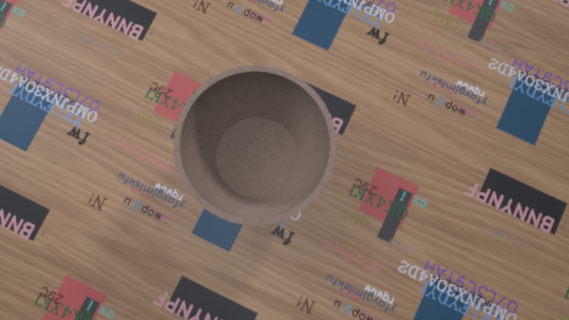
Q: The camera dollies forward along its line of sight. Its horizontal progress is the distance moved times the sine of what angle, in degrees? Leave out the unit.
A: 11
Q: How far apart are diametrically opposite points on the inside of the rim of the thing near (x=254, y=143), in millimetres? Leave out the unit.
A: 111
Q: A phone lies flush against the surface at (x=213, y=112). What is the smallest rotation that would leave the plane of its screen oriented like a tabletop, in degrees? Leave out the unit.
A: 65
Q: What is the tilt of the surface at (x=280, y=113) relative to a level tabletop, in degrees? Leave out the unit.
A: 59
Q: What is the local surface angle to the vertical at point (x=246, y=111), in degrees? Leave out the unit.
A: 32
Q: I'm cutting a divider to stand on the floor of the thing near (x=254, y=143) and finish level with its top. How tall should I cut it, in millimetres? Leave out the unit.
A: 51
